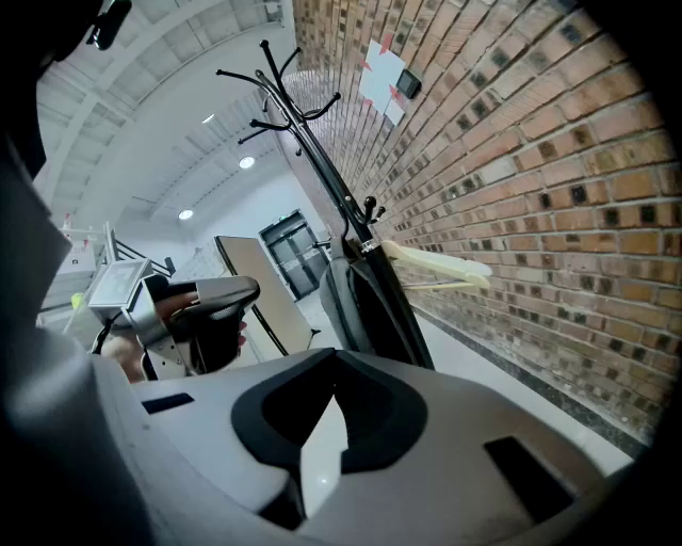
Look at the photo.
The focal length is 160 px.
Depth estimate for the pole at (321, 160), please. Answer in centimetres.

32.7 centimetres

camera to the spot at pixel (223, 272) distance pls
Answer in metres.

1.476 metres

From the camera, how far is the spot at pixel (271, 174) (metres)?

4.875 metres

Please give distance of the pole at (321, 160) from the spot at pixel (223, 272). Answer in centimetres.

166.9 centimetres

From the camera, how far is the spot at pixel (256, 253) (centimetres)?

211.6 centimetres

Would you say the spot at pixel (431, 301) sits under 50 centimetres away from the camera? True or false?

false

